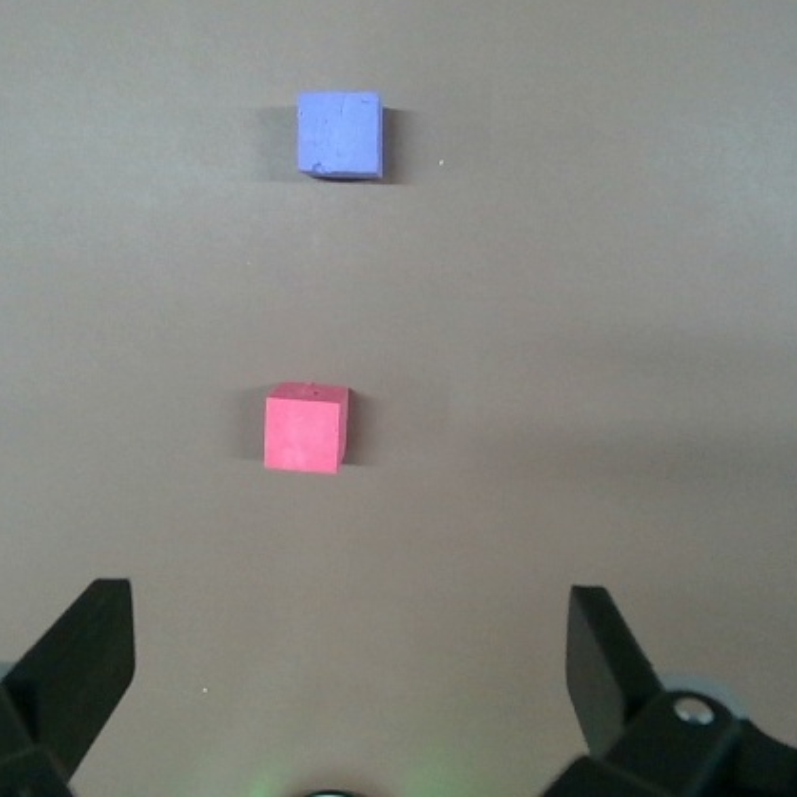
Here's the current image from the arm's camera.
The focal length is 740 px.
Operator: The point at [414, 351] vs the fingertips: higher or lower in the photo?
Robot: higher
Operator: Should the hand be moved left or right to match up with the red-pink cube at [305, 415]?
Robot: left
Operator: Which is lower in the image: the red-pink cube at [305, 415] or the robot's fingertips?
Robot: the robot's fingertips
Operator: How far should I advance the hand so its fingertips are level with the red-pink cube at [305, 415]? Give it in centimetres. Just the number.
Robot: 42.8
